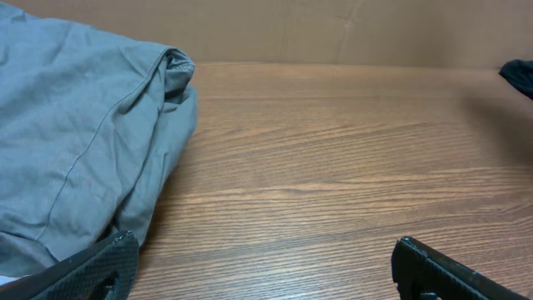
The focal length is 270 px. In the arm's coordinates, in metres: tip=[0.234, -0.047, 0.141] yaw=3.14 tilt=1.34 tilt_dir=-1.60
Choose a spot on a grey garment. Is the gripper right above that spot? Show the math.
Grey garment: at (98, 94)
Where the gripper would land: below the image
Gap right in the image ≈ -0.128 m
Gap up in the image ≈ 0.136 m
Image right, in the arm's axes = (cos(yaw), sin(yaw)) = (cos(3.14), sin(3.14)) = (-1.000, 0.002)
Image up, in the arm's axes = (-sin(yaw), cos(yaw)) = (-0.002, -1.000)
Move = gap right × image right + gap up × image up = -0.128 × (-1.000, 0.002) + 0.136 × (-0.002, -1.000) = (0.128, -0.136) m
New position = tip + move = (0.234, -0.047) + (0.128, -0.136) = (0.362, -0.183) m
Distance to move = √(0.128² + (-0.136)²) = 0.187 m
Lined up (within 0.02 m)? 0.187 ≥ 0.02, so no
